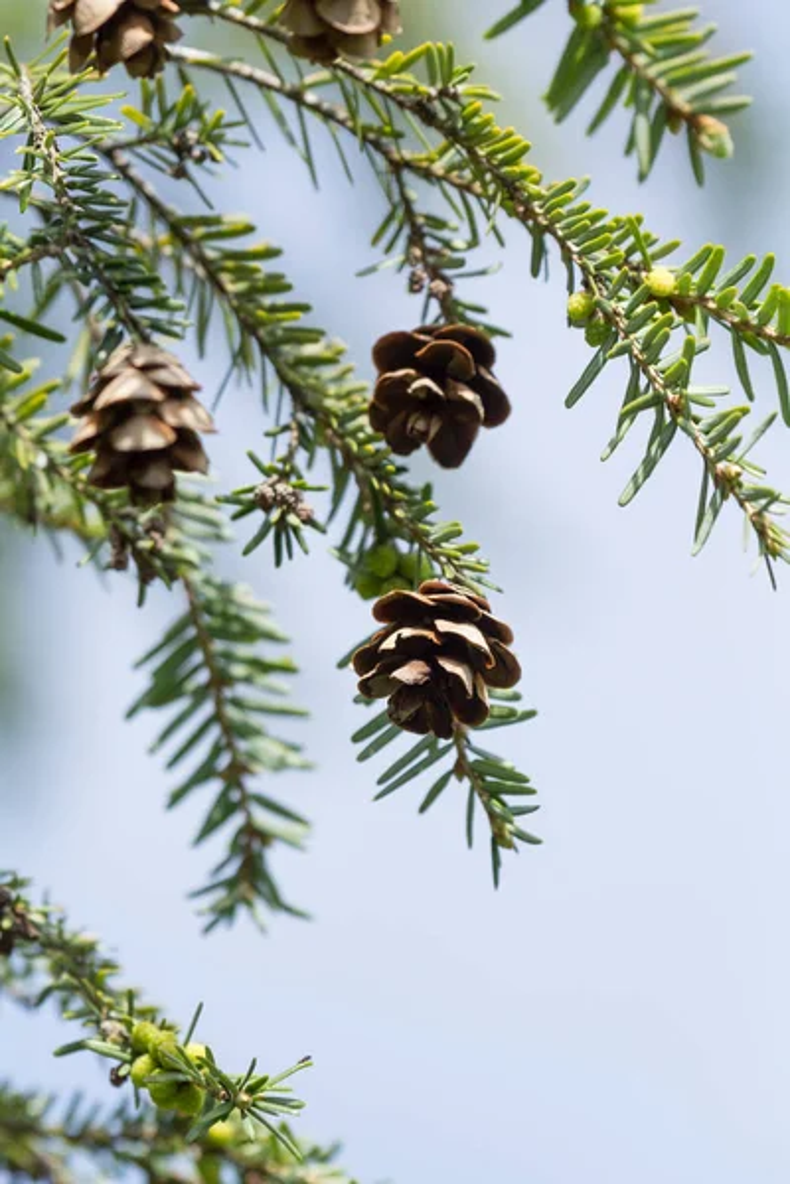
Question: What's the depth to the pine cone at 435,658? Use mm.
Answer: Approximately 234 millimetres

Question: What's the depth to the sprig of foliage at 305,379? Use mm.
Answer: Approximately 271 millimetres

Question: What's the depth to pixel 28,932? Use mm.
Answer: Approximately 258 millimetres

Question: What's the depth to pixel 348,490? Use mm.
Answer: Approximately 272 millimetres

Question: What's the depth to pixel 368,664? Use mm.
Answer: Approximately 239 millimetres

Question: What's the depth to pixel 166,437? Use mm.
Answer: Approximately 239 millimetres

